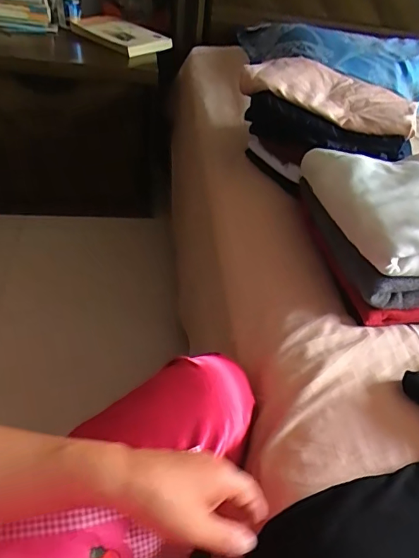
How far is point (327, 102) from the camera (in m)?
0.751
